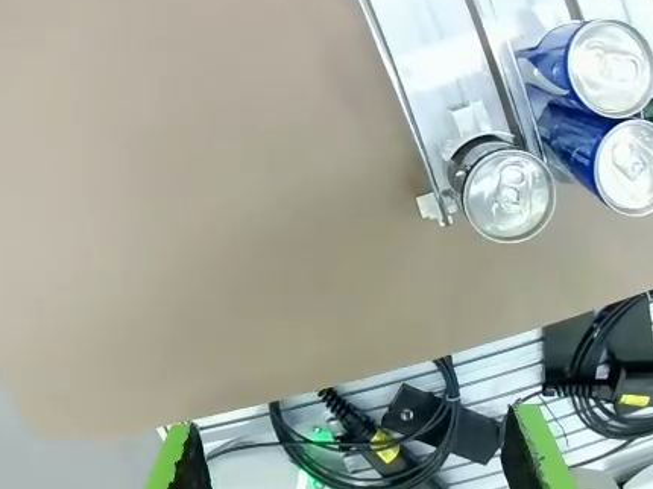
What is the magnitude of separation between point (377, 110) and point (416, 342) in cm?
19.6

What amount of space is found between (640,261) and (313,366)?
0.299 meters

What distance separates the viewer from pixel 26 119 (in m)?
0.432

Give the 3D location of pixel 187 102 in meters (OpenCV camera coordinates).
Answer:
(-0.108, -0.113, 0.414)

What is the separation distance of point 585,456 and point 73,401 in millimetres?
637

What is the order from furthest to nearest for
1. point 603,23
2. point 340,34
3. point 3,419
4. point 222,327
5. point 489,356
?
1. point 3,419
2. point 489,356
3. point 222,327
4. point 340,34
5. point 603,23

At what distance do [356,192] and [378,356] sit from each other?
145mm

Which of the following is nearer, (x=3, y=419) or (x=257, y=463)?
(x=257, y=463)

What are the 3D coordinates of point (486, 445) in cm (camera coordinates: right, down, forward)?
(20.1, 24.8, 63.3)

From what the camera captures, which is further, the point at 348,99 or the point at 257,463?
the point at 257,463

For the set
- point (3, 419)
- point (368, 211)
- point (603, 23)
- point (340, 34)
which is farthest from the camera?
point (3, 419)

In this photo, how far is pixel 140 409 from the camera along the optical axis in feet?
1.691

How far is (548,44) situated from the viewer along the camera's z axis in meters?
0.285

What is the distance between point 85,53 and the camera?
409 mm

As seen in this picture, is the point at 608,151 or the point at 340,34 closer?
the point at 608,151

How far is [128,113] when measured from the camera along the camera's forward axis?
16.62 inches

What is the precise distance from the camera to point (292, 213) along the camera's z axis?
0.434 m

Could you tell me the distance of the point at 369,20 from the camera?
0.380 m

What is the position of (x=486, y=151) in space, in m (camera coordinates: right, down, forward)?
(0.089, -0.052, 0.295)

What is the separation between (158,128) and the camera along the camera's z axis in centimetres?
42.3

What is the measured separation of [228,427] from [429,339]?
346 mm

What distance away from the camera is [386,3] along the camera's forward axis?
14.60 inches

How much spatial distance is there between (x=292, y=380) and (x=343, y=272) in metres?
0.115
